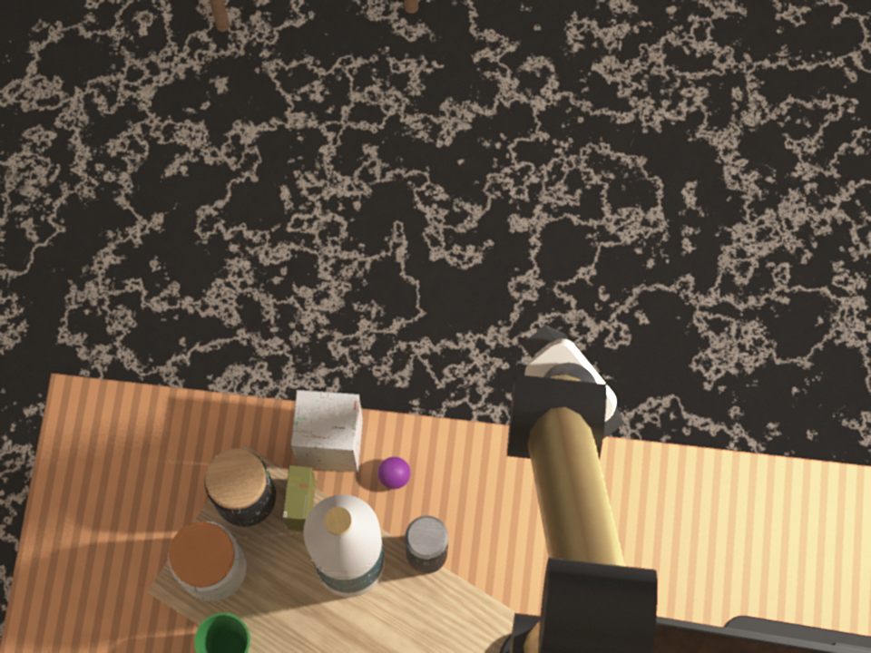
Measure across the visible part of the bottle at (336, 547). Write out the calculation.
Actual size: about 8.2 cm
Edge pixels: (310, 553), (380, 538)
Apparent size = sqrt((380 - 310)^2 + (553 - 538)^2) = 72 px
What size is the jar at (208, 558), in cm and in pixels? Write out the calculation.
Actual size: about 8.3 cm
Edge pixels: (182, 585), (231, 536)
Apparent size = sqrt((231 - 182)^2 + (585 - 536)^2) = 69 px
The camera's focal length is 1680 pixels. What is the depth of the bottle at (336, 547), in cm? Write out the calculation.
Depth = focal length * actual size / apparent size = 1680 * 8.2 / 72 = 191.3 cm
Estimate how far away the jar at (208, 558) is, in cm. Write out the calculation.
Depth = focal length * actual size / apparent size = 1680 * 8.3 / 69 = 202.1 cm
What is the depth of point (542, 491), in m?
1.473
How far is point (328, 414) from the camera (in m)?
2.088
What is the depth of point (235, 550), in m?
2.067
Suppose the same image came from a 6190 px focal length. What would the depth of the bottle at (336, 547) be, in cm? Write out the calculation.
Depth = focal length * actual size / apparent size = 6190 * 8.2 / 72 = 705.0 cm
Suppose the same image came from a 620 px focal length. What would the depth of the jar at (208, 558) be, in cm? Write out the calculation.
Depth = focal length * actual size / apparent size = 620 * 8.3 / 69 = 74.6 cm
